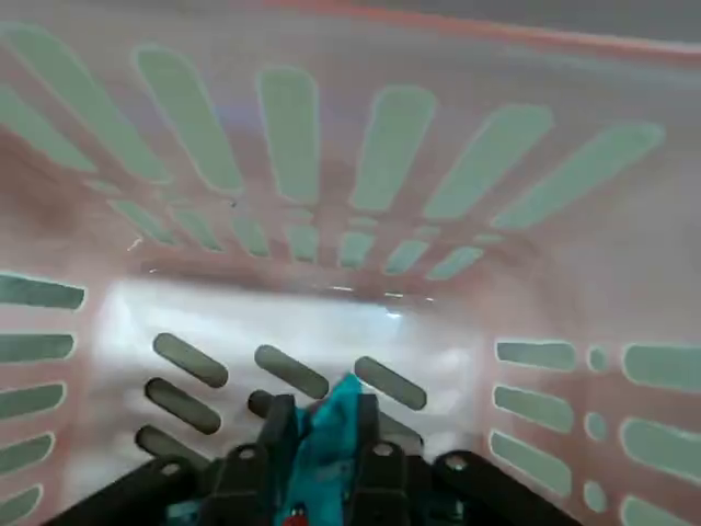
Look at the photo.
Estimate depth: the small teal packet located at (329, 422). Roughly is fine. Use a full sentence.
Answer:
The small teal packet located at (329, 422) has a depth from the camera of 147mm.
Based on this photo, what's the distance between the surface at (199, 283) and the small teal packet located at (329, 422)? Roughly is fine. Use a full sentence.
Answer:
A straight line from the surface at (199, 283) to the small teal packet located at (329, 422) would be 78mm long.
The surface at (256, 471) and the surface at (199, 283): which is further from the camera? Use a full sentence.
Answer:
Checking the surface at (256, 471) against the surface at (199, 283), the farther from the camera turns out to be the surface at (199, 283).
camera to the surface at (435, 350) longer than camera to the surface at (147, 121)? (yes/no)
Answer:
yes
